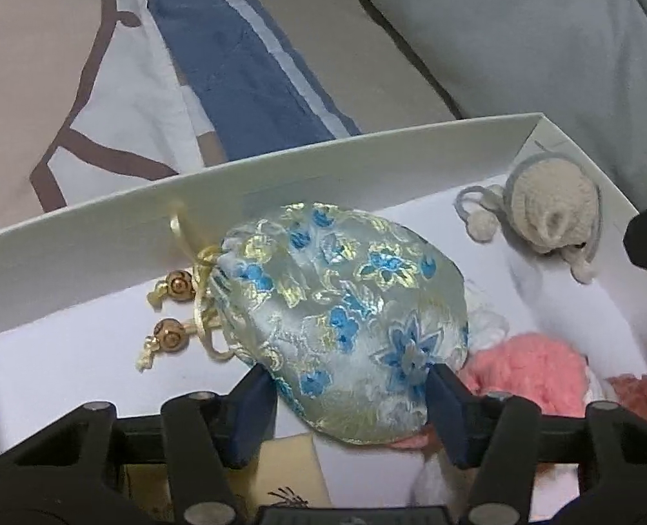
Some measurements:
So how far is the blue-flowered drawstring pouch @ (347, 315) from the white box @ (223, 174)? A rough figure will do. 6 cm.
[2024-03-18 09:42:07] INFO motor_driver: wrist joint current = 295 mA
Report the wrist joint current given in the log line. 295 mA
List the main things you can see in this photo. A shiny drawstring pouch, a small beige pouch with a grey cord, some fluffy pink material and a cream item in a white box, with patterned fabric behind and a black gripper in front.
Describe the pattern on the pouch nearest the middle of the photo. It has blue flowers with gold and silvery floral outlines on a pale, shiny fabric.
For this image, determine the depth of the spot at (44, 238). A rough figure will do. 13 cm.
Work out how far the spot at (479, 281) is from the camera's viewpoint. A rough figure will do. 23 cm.
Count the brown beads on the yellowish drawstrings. Two beads
